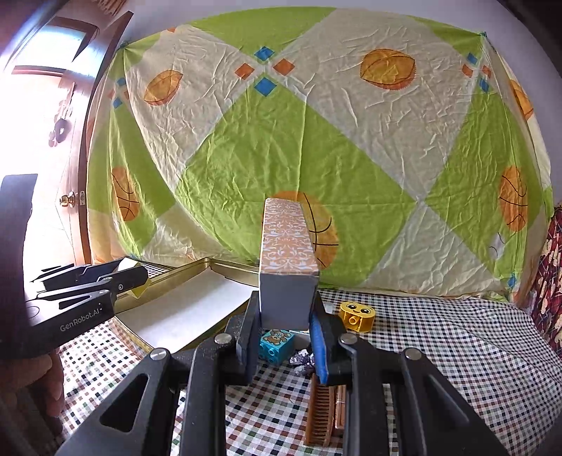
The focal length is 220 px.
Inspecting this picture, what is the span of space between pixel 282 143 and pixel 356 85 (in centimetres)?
20.1

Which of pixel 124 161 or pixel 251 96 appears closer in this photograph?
pixel 251 96

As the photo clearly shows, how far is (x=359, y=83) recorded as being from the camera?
32.8 cm

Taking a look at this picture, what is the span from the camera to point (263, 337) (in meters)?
0.252

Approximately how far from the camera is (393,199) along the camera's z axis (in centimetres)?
36.5

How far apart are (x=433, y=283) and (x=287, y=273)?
43.9 cm

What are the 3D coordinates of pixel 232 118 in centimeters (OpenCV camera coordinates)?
(-10.8, -25.8, 39.1)

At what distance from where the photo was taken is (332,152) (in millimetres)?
371

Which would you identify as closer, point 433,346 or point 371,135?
point 433,346

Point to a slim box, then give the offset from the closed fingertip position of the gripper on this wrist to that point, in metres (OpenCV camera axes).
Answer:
(288,252), offset (0.001, -0.031, -0.034)

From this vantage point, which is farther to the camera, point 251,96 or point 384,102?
point 251,96

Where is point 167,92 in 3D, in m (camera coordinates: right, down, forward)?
(-0.301, -0.387, 0.401)

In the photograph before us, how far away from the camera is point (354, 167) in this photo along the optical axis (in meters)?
0.369

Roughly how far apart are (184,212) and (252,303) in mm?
460

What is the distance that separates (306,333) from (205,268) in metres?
0.311

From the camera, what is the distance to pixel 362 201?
1.241 ft

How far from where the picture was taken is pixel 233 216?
1.428 ft

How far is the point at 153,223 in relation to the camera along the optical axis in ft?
1.660
